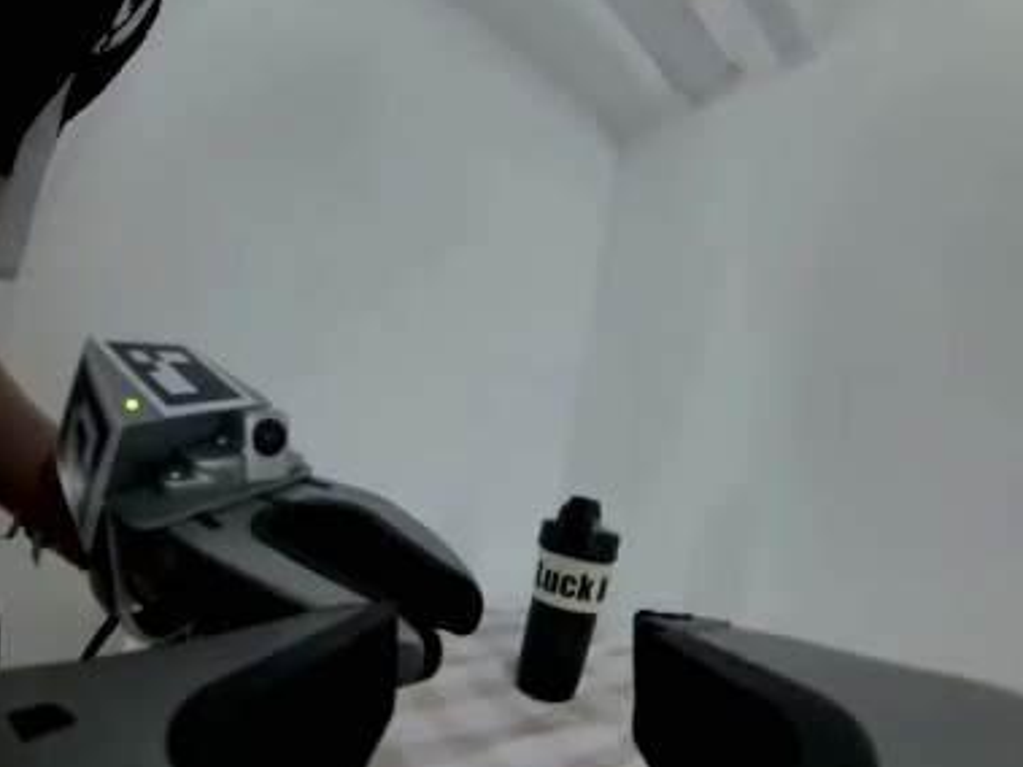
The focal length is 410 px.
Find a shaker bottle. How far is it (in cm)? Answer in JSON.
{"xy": [565, 595], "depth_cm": 38.0}
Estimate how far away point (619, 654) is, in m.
0.507
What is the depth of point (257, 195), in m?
0.488
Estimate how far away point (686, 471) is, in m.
0.603
